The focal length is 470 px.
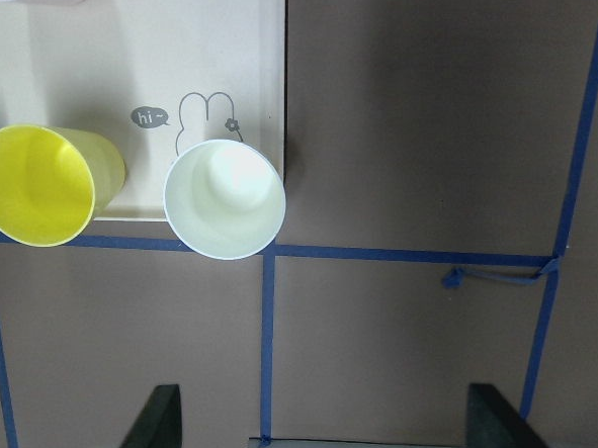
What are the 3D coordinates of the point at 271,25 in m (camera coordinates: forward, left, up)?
(0.340, 0.020, 0.144)

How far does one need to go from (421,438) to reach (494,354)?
0.352 feet

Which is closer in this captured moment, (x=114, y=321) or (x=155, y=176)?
(x=155, y=176)

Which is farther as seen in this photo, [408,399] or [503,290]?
[408,399]

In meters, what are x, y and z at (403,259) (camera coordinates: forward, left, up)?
(0.395, -0.087, -0.030)

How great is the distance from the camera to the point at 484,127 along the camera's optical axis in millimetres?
365

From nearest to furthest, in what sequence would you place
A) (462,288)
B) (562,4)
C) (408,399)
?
(562,4), (462,288), (408,399)

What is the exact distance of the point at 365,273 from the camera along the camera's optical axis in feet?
1.31

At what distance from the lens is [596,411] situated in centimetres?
43.8

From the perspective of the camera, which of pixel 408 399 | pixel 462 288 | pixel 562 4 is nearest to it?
pixel 562 4

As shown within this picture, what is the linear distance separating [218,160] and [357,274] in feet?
0.49

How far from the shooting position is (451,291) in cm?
40.3

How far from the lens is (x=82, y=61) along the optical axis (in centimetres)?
34.7

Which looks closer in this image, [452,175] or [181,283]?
[452,175]

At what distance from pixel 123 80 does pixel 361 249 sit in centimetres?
22.8

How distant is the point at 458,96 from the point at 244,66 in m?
0.16

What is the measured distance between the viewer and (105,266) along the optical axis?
0.40 m

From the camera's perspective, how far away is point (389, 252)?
39.2 centimetres

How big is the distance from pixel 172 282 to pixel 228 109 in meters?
0.15

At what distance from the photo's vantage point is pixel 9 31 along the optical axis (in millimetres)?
340

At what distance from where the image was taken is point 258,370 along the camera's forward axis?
1.392ft

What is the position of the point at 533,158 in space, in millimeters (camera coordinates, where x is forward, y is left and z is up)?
(372, -184, 52)

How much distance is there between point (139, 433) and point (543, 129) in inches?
14.23
